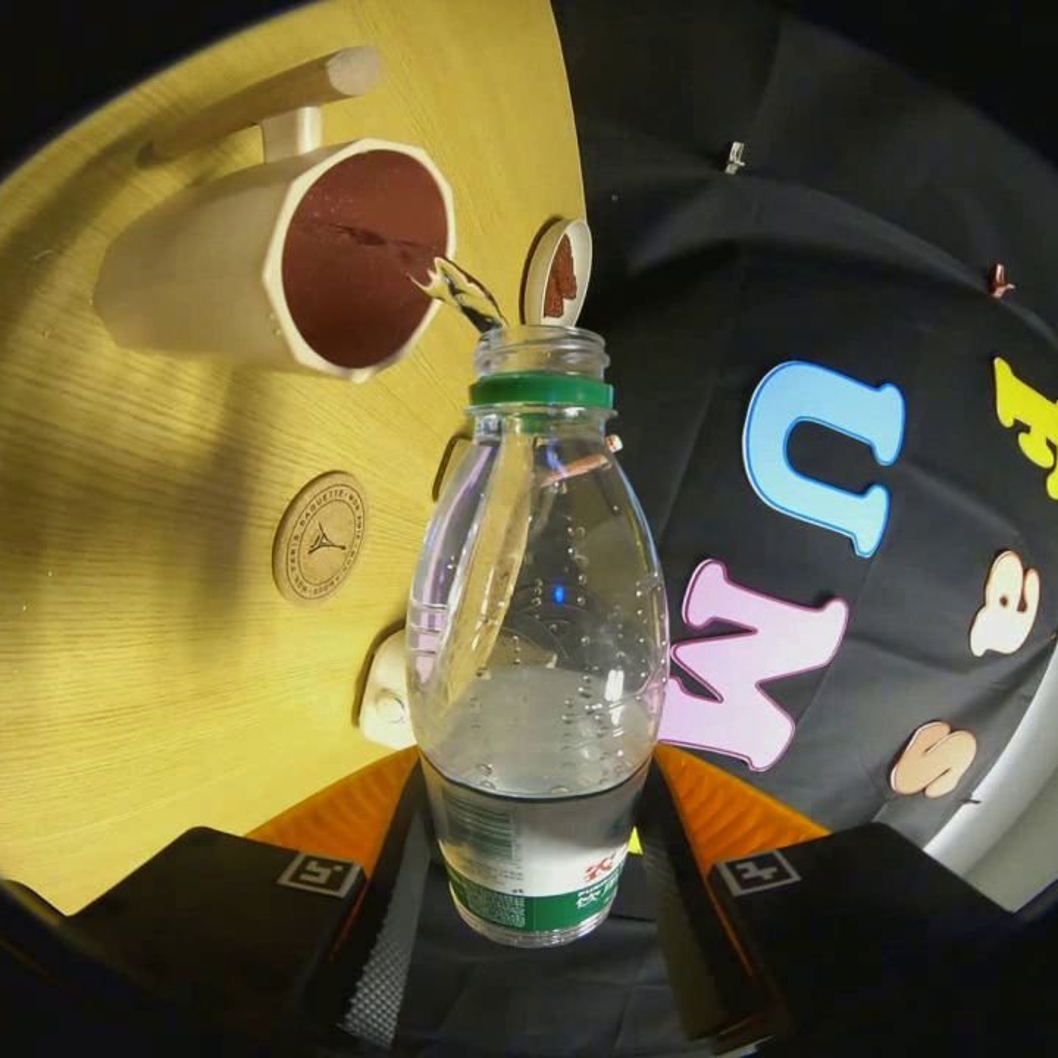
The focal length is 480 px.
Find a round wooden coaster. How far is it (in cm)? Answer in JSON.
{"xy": [324, 523], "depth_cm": 28.4}
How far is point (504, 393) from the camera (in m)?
0.091
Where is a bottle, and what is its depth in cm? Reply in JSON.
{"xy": [538, 589], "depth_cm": 9.0}
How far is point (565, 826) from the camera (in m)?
0.093
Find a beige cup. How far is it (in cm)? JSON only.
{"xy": [244, 281], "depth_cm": 6.5}
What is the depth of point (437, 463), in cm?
42.9
